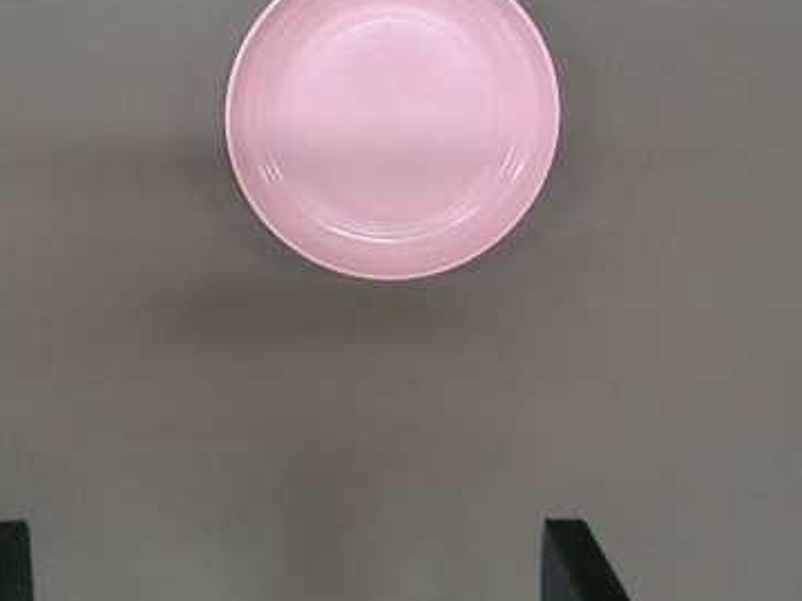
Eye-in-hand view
> The pink plate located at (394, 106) closer than 30 inches to the fingertips?
1: No 2: Yes
2: Yes
